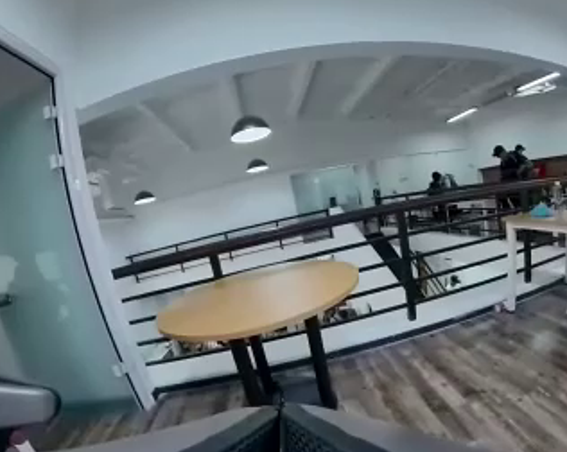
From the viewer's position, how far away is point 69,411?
145.6 centimetres

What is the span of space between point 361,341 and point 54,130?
254.7 cm

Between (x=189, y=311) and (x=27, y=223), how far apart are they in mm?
1370

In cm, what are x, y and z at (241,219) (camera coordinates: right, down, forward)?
(-116.6, -18.6, 751.9)

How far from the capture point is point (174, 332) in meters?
0.906

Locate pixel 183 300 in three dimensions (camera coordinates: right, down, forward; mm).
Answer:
(-540, 392, 1374)

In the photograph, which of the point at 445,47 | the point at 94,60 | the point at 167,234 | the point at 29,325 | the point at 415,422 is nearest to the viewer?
the point at 415,422

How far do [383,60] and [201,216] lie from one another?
18.685 ft

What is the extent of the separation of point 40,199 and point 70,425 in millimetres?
1631

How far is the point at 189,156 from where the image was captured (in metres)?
7.219

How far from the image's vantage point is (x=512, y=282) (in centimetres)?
177.5

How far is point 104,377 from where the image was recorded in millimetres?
1490

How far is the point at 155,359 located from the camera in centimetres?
192.0

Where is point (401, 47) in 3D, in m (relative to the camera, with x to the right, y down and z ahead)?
(0.889, -1.394, 1.878)

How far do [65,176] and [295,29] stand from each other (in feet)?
5.901

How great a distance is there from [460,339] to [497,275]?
1073 mm

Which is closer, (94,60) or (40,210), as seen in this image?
(40,210)

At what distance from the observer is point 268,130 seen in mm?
3486

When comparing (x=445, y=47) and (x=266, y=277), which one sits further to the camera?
(x=445, y=47)

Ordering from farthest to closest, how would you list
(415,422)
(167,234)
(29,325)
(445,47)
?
1. (167,234)
2. (445,47)
3. (29,325)
4. (415,422)

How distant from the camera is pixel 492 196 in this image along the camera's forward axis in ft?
6.449

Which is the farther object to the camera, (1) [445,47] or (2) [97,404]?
(1) [445,47]

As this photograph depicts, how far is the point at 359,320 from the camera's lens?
1906 mm
